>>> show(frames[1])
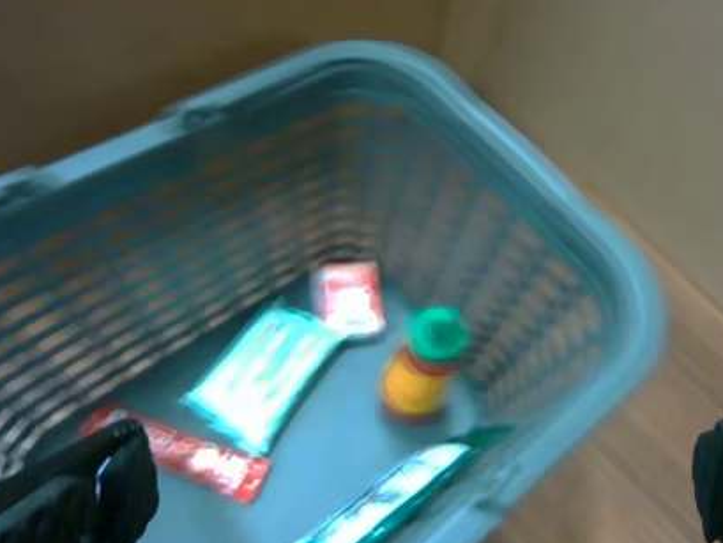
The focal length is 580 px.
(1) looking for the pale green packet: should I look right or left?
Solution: left
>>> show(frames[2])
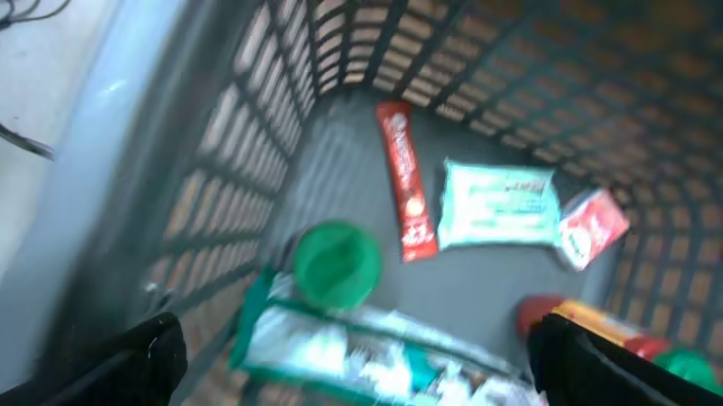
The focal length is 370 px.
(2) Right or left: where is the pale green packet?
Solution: right
